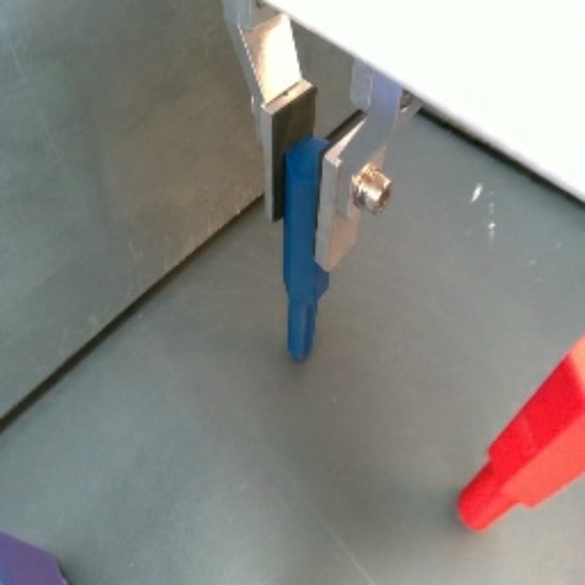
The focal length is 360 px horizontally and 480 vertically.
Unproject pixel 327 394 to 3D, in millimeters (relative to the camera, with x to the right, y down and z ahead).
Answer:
(24, 42, 203)

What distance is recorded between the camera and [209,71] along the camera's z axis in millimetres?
251

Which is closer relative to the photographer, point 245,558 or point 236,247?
point 245,558

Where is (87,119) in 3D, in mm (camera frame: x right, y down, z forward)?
(-118, -79, 212)

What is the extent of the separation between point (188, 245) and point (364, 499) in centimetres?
16.1

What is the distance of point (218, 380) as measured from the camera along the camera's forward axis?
20.9 cm

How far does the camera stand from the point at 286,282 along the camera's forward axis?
0.584 ft

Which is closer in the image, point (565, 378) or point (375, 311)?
point (565, 378)

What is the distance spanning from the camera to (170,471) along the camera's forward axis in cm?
18.5

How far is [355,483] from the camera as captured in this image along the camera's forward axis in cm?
18.0

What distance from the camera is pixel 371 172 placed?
0.12 meters

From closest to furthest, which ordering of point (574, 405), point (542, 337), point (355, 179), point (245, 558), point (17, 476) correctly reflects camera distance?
point (574, 405)
point (355, 179)
point (245, 558)
point (17, 476)
point (542, 337)

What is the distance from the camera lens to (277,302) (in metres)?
0.23

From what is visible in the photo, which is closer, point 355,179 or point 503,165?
point 355,179

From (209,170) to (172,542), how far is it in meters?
0.17

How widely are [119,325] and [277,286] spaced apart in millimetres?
104

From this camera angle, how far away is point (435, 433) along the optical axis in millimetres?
191

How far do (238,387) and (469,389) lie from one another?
0.432 feet

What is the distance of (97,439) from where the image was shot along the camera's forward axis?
194 millimetres

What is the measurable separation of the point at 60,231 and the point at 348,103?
24.0cm

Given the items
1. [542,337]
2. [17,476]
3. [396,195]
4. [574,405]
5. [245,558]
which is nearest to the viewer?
[574,405]

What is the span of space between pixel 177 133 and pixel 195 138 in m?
0.01

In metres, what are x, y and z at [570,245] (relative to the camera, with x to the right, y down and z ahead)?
(0.201, -0.026, 0.251)
